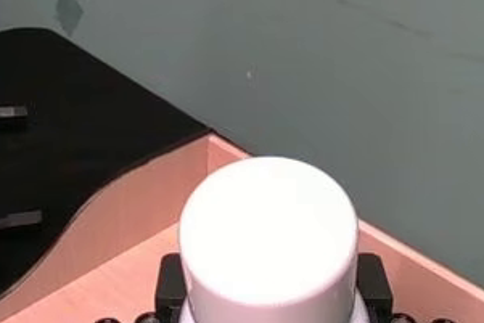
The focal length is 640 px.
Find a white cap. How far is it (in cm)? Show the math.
Location: (269, 224)
Edge pixels: (182, 263), (356, 263)
Size in the image = 356 − 182 = 174 px
Real size ≈ 3.2 cm
Distance from the camera = focal length × real size ÷ size in the image = 640 × 3.2 ÷ 174 = 11.8 cm
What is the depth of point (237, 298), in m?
0.111
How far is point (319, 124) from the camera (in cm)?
55.5
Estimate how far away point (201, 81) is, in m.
0.663
